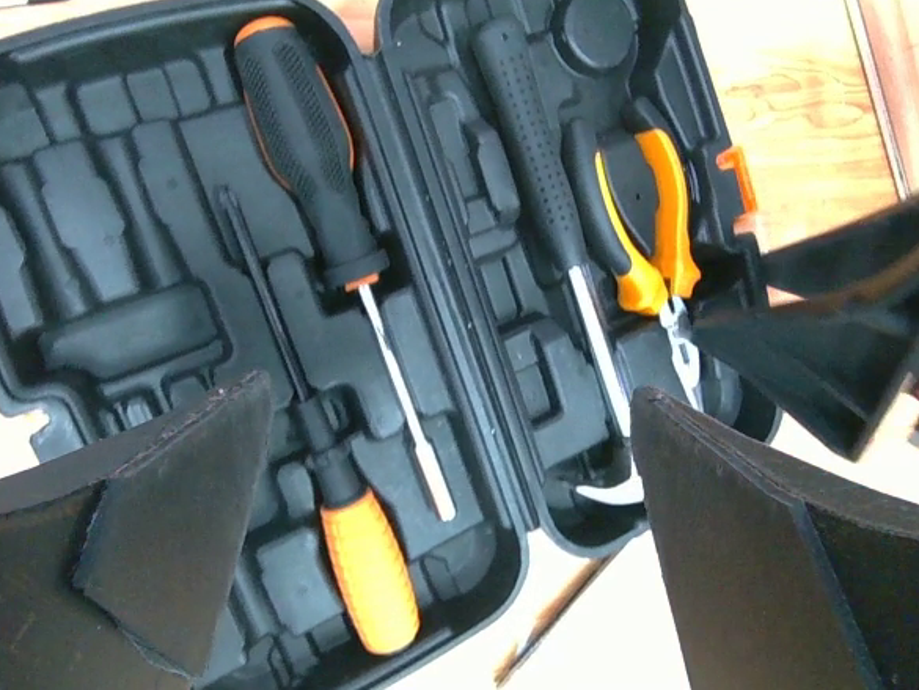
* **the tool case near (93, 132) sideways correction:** Left by 12 centimeters.
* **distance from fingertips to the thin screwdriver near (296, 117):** 12 centimeters.
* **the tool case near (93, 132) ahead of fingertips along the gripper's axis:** 9 centimeters.
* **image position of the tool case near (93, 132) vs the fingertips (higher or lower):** Higher.
